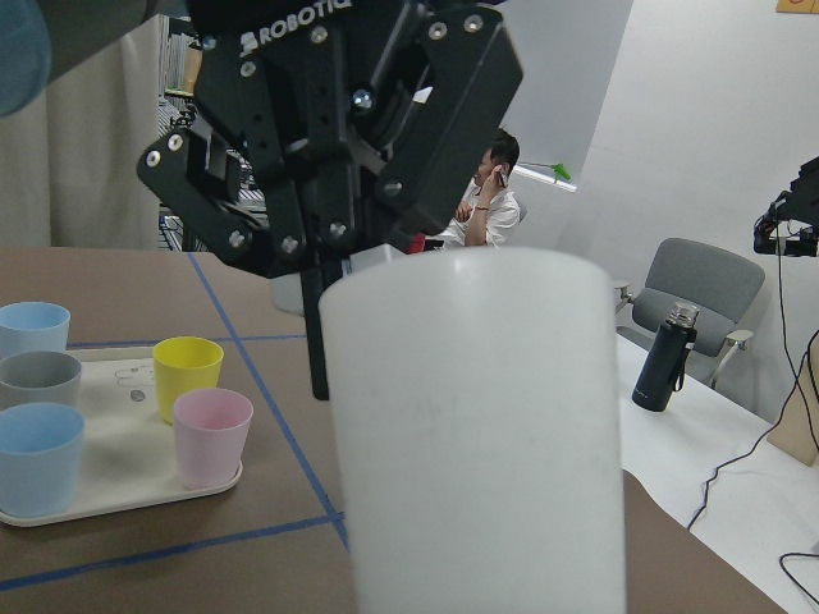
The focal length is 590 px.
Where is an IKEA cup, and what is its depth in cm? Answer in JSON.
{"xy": [41, 434], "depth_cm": 54.0}
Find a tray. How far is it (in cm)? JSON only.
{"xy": [129, 454], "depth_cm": 62.7}
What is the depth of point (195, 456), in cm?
57.1
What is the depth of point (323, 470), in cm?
66.8
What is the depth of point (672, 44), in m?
2.787
